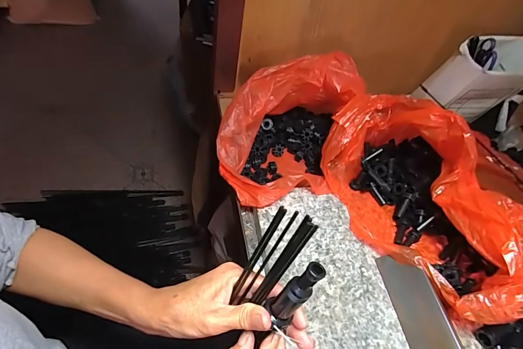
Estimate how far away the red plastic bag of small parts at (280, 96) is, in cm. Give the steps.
Opposite edges: (272, 66), (272, 204)
Real size ≈ 20.9 cm
Apparent size = 204 - 66 = 138 px
Focal length ≈ 330 px
Distance from the camera = focal length * real size / apparent size = 330 * 20.9 / 138 = 50.0 cm
